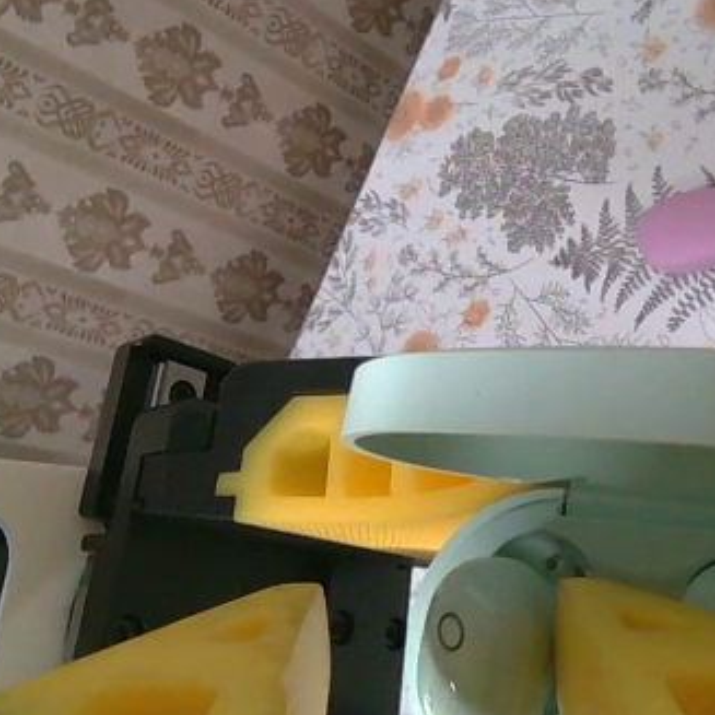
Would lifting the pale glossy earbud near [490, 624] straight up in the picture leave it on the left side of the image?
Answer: no
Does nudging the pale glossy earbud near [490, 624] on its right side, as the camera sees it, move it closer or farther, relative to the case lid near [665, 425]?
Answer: farther
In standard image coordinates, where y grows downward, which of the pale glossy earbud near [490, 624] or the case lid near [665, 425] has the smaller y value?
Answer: the case lid
